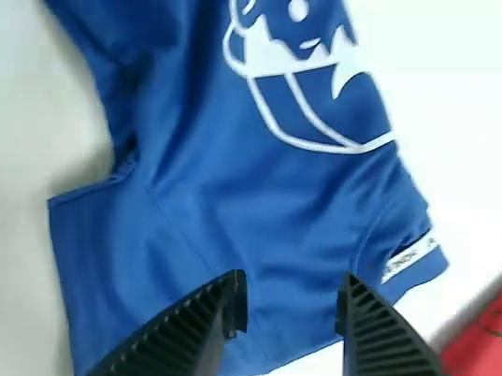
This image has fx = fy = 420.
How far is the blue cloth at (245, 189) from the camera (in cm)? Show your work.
Real size ~ 18.4 cm
Opposite edges: (70, 192), (415, 187)
Apparent size = sqrt((415 - 70)**2 + (192 - 187)**2) = 345 px
Distance = focal length * real size / apparent size = 420 * 18.4 / 345 = 22.4 cm
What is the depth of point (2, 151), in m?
0.200
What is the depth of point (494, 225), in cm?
26.0
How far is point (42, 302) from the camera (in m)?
0.212
